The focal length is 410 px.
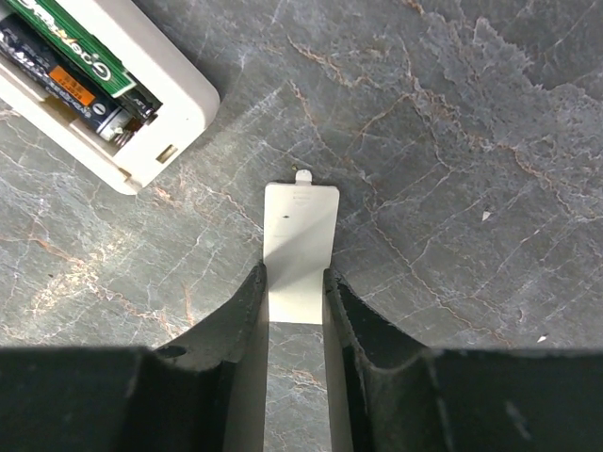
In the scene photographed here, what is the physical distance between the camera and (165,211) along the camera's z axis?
138 mm

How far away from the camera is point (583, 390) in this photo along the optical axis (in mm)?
32

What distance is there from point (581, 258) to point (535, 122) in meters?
0.06

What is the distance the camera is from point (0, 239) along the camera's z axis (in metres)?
0.15

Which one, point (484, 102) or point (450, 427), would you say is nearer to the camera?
point (450, 427)

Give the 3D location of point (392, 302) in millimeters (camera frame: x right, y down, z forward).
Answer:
(36, 30, 160)

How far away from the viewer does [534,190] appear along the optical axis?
132 millimetres

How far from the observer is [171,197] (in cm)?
13.5

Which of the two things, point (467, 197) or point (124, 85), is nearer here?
point (124, 85)

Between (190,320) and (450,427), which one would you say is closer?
(450,427)

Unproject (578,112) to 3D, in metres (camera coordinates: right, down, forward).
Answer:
(0.081, -0.033, 0.118)

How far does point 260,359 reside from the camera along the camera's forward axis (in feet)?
0.31

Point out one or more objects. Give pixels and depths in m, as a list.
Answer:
- flat white battery cover (299,226): 0.140 m

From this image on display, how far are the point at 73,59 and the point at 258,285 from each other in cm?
7.4

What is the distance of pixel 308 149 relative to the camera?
125 millimetres

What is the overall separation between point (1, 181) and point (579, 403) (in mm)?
160

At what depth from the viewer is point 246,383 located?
0.07m

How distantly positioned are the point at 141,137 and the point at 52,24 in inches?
1.18
